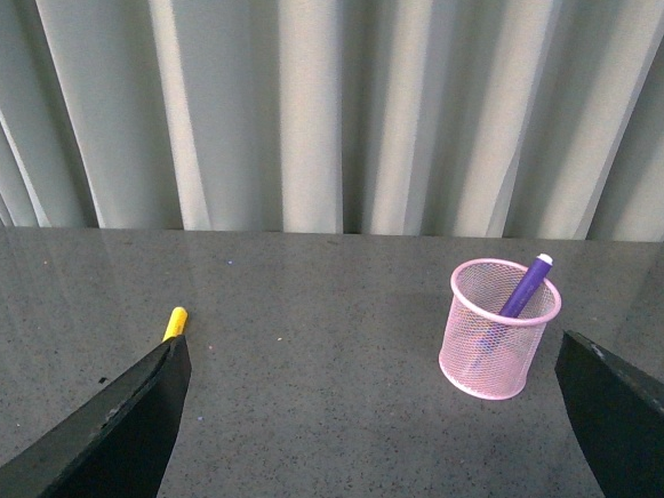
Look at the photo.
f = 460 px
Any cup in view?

Yep.

